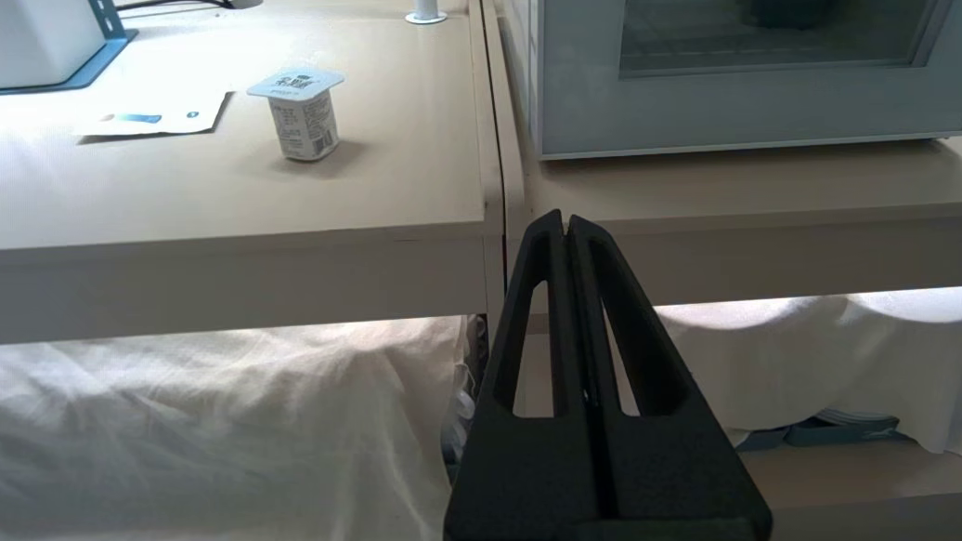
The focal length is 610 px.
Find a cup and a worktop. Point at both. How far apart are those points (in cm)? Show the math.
Cup: at (301, 113), depth ≈ 49.7 cm
Worktop: at (197, 189), depth ≈ 50.0 cm
Difference in the image plane ≈ 10.6 cm
Depth difference = 50.0 - 49.7 = 0.3 cm
Distance = √(difference in the image plane² + depth difference²) = √(10.6² + 0.3²) = 10.6 cm
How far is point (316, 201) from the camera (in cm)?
48.2
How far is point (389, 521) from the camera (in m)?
0.77
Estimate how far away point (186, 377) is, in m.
0.76
